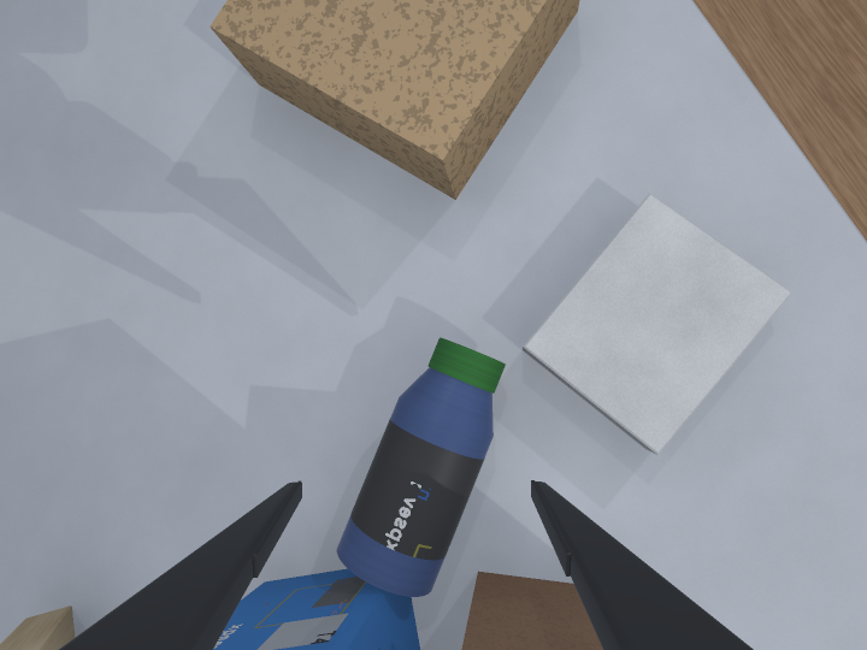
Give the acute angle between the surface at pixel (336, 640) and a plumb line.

around 0 degrees

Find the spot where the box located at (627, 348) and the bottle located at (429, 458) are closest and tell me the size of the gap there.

around 0.4 inches

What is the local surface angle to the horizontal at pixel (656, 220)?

around 0 degrees

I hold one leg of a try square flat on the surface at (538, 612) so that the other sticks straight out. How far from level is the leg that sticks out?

around 0 degrees

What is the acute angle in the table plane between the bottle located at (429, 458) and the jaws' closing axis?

around 67 degrees

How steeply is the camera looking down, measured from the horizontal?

around 79 degrees

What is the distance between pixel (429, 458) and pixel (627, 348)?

around 3.6 inches

